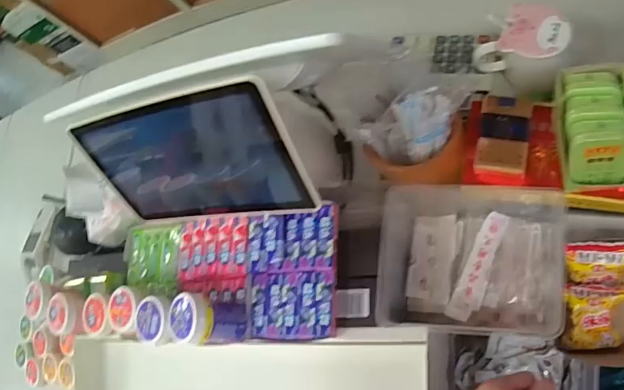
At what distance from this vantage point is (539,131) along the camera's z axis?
0.496 metres

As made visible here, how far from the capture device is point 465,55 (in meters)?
0.664

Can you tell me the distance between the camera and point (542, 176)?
481mm

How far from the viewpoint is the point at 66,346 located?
2.494 ft

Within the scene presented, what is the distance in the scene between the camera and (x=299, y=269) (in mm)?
566

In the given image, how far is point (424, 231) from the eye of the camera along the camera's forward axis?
23.14 inches

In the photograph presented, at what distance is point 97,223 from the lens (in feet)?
2.196

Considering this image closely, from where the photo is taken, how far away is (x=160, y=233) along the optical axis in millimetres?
687

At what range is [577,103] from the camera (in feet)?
1.325
